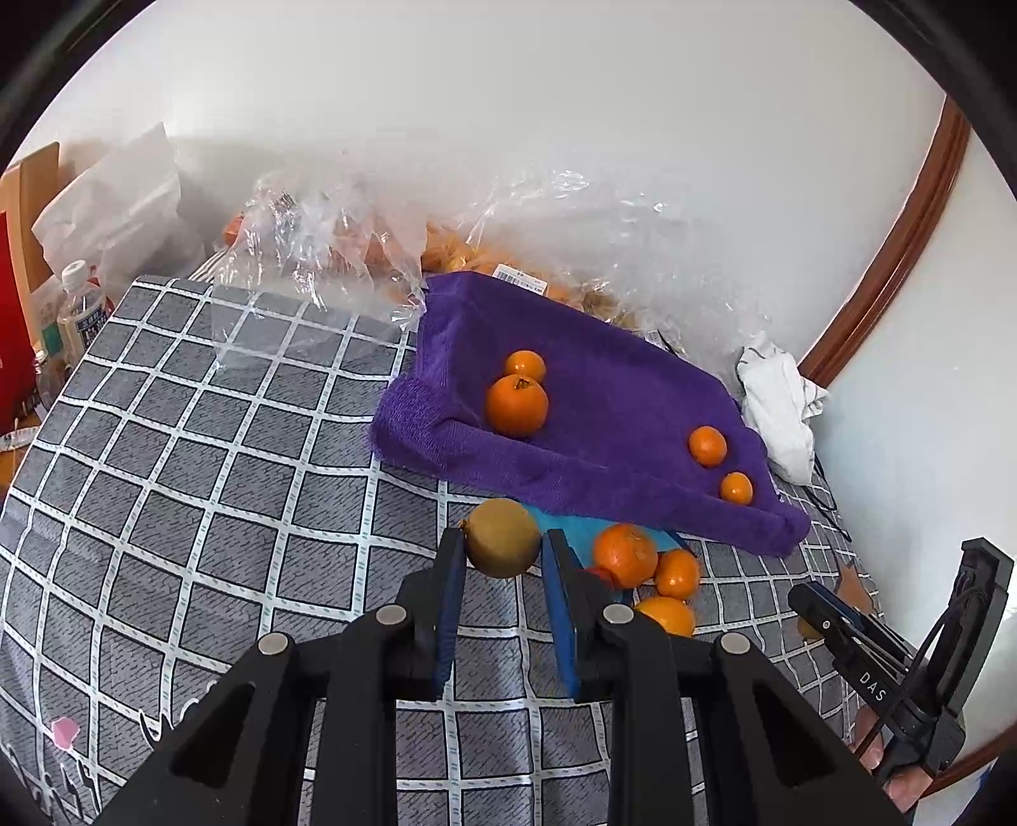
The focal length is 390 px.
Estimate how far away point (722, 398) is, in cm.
41.6
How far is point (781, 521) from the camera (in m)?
0.29
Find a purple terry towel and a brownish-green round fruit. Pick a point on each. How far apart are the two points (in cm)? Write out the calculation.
Purple terry towel: pixel (609, 454), depth ≈ 29.8 cm
Brownish-green round fruit: pixel (503, 534), depth ≈ 11.6 cm
Offset across the image ≈ 8.5 cm
Depth offset = 29.8 - 11.6 = 18.2 cm
Straight-line distance = √(offset across the image² + depth offset²) = √(8.5² + 18.2²) = 20.1 cm
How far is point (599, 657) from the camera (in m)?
0.07
